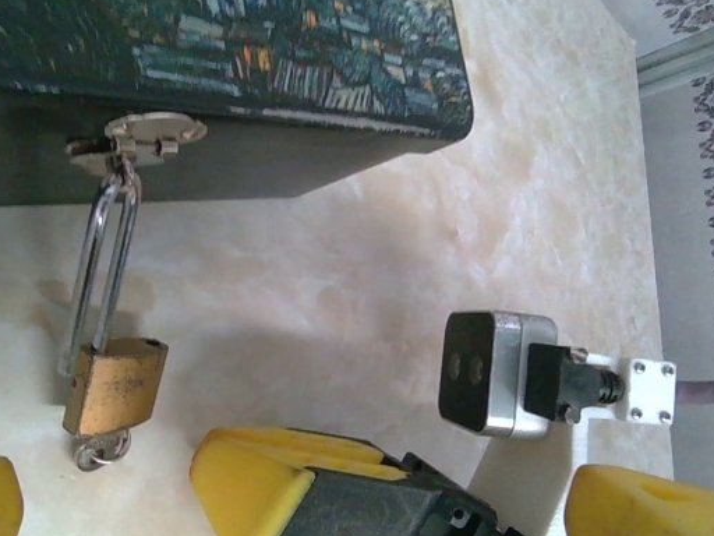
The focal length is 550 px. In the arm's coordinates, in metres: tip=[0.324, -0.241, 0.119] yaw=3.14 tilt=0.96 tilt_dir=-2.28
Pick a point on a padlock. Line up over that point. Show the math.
Padlock: pixel (115, 385)
Where the gripper would land: (63, 453)
Error right in the picture: about 0.004 m
Error up in the picture: about 0.020 m
Picture right, in the arm's axes = (cos(yaw), sin(yaw)) = (cos(3.14), sin(3.14)) = (-1.000, 0.002)
Picture up, in the arm's axes = (-sin(yaw), cos(yaw)) = (-0.002, -1.000)
Move = error right * picture right + error up * picture up = 0.004 * (-1.000, 0.002) + 0.020 * (-0.002, -1.000) = (-0.004, -0.020) m
Goal = tip + move = (0.324, -0.241) + (-0.004, -0.020) = (0.320, -0.261) m
Length of the move = sqrt((-0.004)^2 + (-0.020)^2) = 0.02040 m
Lined up already (within 0.02 m)? 0.02040 >= 0.02, so no
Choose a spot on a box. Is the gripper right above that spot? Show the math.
Box: pixel (201, 34)
Where the gripper would land: (63, 453)
Error right in the picture: about -0.013 m, after correcting for the viewing angle (in raw pixels, the point is right of the landing spot)
Error up in the picture: about 0.092 m
Picture right, in the arm's axes = (cos(yaw), sin(yaw)) = (cos(3.14), sin(3.14)) = (-1.000, 0.002)
Picture up, in the arm's axes = (-sin(yaw), cos(yaw)) = (-0.002, -1.000)
Move = error right * picture right + error up * picture up = -0.013 * (-1.000, 0.002) + 0.092 * (-0.002, -1.000) = (0.013, -0.092) m
Goal = tip + move = (0.324, -0.241) + (0.013, -0.092) = (0.337, -0.333) m
Length of the move = sqrt(0.013^2 + (-0.092)^2) = 0.093 m
Lined up (within 0.02 m)? 0.093 >= 0.02, so no
